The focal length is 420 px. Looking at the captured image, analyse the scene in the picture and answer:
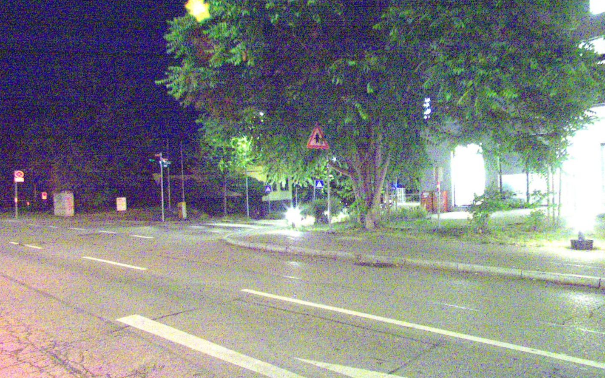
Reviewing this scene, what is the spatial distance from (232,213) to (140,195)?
12.8 metres

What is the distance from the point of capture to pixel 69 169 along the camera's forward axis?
99.0 ft

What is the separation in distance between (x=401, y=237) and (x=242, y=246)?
14.6 feet

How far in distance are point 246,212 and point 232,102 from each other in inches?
1107

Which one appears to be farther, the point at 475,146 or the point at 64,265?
the point at 475,146

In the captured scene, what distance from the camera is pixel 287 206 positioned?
48833 millimetres

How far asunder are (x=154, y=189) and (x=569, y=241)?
1644 inches

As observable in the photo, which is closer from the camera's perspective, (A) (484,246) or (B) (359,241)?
(A) (484,246)

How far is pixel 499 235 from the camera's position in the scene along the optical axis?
1045 centimetres

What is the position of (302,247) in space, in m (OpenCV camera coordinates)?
(0.01, 1.39, 10.33)

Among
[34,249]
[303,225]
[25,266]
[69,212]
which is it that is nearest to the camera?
[25,266]

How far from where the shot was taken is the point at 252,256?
1005 centimetres

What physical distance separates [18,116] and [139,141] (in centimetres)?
1597

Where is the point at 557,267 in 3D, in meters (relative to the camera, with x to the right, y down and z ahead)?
(4.21, 1.26, 6.68)

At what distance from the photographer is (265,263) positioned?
8984 mm

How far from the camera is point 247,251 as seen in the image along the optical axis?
10.9 m

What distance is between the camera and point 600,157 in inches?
703

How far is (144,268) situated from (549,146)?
31.1 ft

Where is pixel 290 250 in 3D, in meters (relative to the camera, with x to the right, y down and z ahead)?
(-0.29, 1.45, 10.37)

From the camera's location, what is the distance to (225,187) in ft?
106

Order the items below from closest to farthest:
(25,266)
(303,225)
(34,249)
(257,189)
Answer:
(25,266) → (34,249) → (303,225) → (257,189)

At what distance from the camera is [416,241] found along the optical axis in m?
10.1

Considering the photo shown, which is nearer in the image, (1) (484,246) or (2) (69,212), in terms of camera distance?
(1) (484,246)
